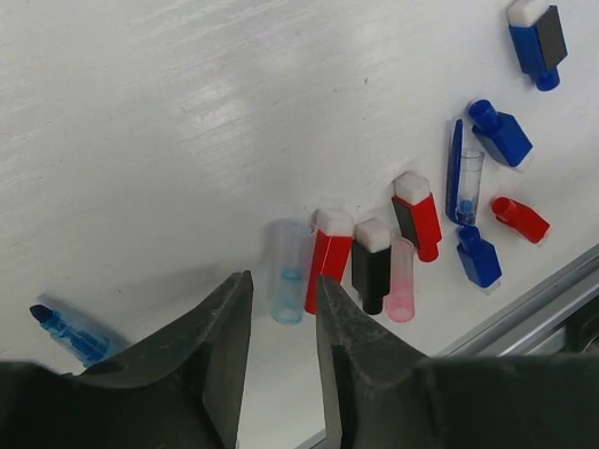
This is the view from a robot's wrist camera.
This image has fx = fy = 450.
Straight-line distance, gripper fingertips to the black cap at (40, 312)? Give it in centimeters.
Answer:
Roughly 7.3 cm
